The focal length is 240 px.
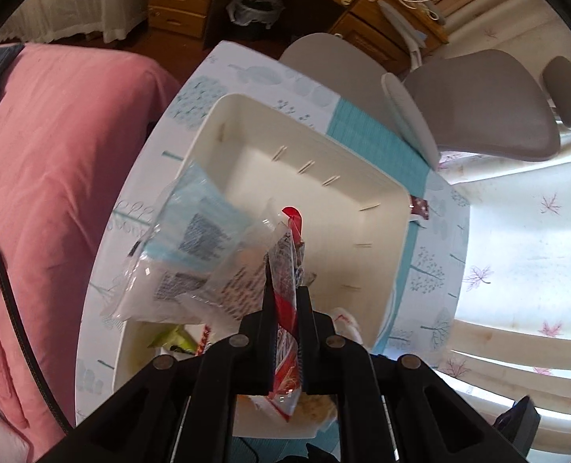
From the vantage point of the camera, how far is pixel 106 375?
200mm

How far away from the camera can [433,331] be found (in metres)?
0.412

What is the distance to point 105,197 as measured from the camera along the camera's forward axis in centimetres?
41.3

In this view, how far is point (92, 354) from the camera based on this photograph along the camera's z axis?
7.80 inches

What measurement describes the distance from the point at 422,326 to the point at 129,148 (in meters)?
0.718

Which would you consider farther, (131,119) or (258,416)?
(131,119)

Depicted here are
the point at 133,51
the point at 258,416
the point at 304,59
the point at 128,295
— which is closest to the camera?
the point at 128,295

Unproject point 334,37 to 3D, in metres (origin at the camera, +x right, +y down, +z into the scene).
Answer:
(0.173, -0.678, 0.639)

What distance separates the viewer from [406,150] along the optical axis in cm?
40.4

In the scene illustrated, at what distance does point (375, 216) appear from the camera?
0.320m

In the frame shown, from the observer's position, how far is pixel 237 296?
19.1 centimetres

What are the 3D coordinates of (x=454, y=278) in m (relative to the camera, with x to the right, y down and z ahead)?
(0.383, 0.106, 0.448)

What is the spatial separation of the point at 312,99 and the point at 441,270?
1.347 ft

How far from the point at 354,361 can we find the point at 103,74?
59.0 cm

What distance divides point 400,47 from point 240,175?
34.72 inches

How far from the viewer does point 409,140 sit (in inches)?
15.52

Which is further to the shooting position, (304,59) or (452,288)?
(304,59)

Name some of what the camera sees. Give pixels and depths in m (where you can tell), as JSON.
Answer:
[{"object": "pink quilt", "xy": [46, 186]}, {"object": "white plastic bin", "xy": [386, 202], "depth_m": 0.302}, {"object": "red-and-white snack packet", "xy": [285, 281]}]
